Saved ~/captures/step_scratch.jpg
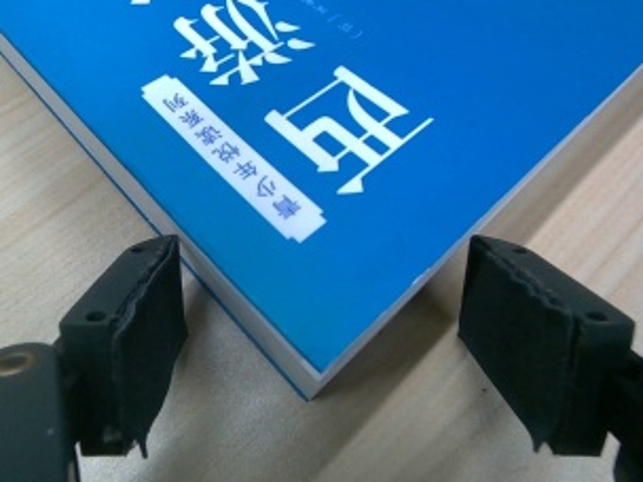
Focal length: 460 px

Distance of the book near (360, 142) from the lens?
around 0.095 meters
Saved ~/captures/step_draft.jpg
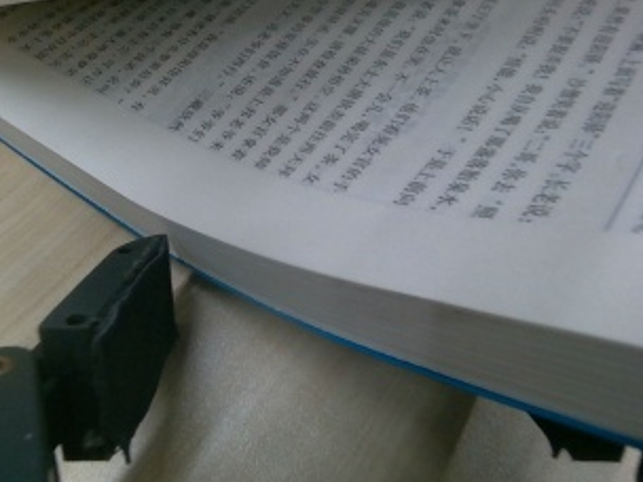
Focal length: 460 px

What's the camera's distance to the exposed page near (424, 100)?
around 0.103 meters
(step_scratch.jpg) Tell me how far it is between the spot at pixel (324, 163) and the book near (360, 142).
around 0.009 meters
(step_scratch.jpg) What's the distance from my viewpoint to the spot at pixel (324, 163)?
around 0.092 meters
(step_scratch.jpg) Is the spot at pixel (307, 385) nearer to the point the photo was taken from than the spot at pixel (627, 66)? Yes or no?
yes
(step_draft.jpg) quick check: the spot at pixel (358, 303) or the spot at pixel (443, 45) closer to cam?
the spot at pixel (358, 303)
